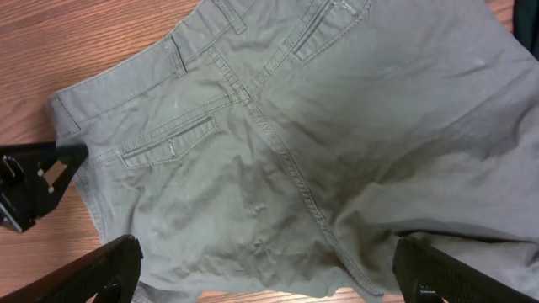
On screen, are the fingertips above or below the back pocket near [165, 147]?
below
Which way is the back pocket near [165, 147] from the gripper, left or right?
left
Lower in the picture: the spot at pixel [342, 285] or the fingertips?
the spot at pixel [342, 285]
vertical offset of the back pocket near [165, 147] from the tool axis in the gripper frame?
down: 6.4 cm
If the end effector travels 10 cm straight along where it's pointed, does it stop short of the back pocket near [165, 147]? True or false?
true
